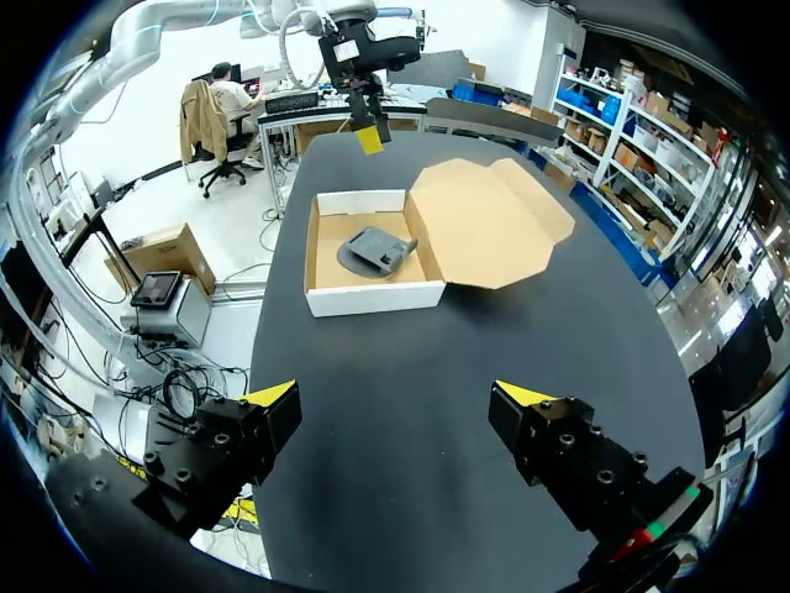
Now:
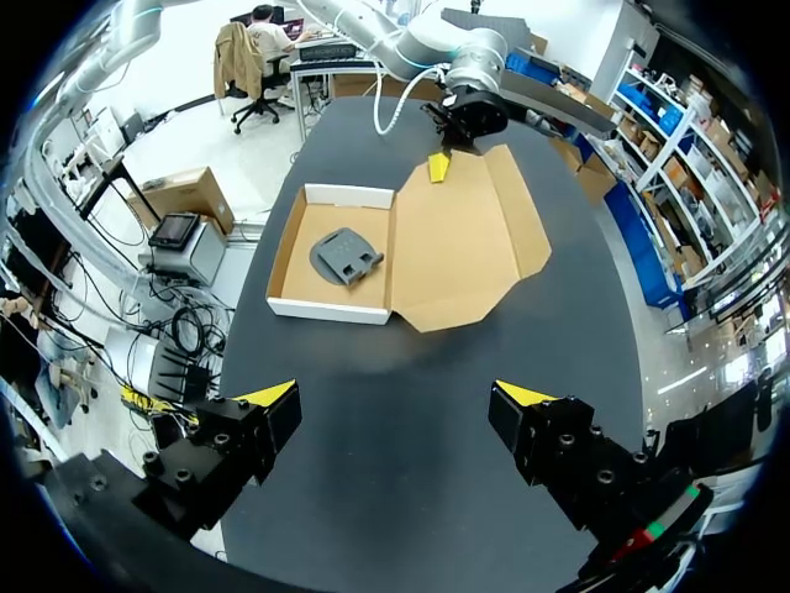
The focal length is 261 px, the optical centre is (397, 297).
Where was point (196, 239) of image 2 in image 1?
[181, 296]
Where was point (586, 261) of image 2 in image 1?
[581, 233]
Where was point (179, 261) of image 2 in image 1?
[165, 320]
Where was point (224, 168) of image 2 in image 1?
[197, 232]
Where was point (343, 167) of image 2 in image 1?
[345, 184]
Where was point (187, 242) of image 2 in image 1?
[171, 300]
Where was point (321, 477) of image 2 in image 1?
[414, 493]
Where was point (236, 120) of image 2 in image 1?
[203, 184]
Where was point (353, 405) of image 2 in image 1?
[430, 393]
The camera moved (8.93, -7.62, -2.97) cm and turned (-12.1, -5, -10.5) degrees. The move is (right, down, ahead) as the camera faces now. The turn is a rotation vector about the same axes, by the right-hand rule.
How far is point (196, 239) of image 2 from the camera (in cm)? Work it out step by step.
Match in image 1: (181, 296)
Lens distortion: too large to triangulate
Depth ≈ 84.4 cm
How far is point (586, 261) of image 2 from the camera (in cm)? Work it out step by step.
Match in image 1: (581, 233)
Lens distortion: too large to triangulate
Depth ≈ 41.6 cm
